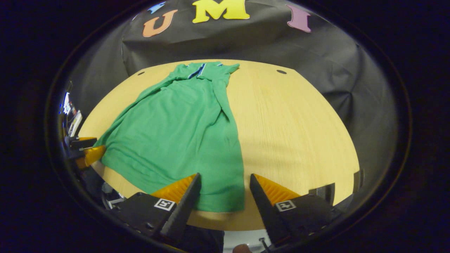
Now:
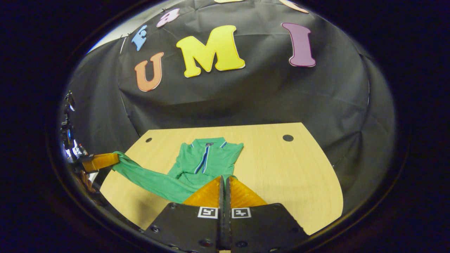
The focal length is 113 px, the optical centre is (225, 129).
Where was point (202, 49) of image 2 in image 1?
[215, 5]
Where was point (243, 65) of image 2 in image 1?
[248, 17]
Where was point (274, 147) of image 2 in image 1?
[268, 73]
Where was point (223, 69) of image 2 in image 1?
[229, 18]
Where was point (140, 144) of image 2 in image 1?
[132, 78]
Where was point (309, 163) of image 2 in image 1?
[304, 90]
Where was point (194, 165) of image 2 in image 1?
[189, 73]
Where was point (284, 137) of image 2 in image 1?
[278, 70]
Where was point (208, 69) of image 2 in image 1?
[216, 17]
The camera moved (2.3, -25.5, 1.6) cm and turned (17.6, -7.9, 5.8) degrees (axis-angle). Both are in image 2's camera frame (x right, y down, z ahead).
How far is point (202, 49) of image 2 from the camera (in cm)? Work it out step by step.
In image 1: (215, 5)
Lens distortion: too large to triangulate
Depth by eye ≈ 42.7 cm
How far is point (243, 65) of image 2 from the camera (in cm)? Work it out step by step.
In image 1: (248, 17)
Lens distortion: too large to triangulate
Depth by eye ≈ 44.6 cm
